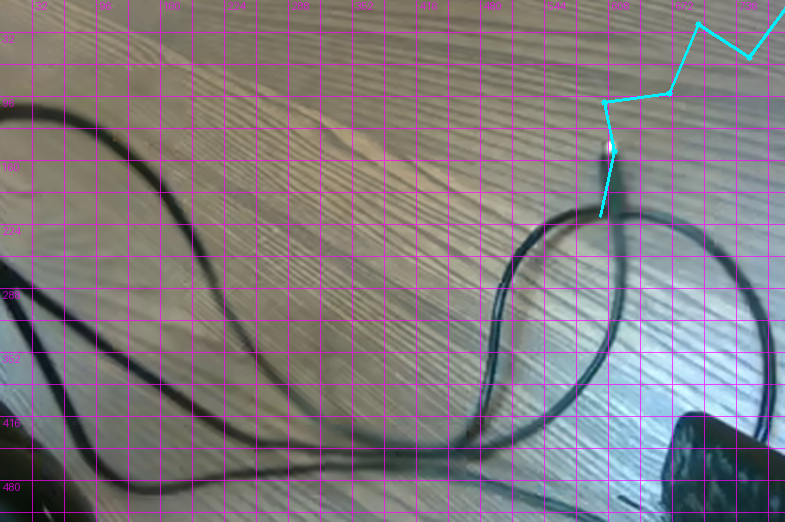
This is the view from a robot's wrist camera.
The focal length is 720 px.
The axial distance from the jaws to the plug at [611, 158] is 0.295 m.
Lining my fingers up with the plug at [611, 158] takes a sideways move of 0.160 m to the right.
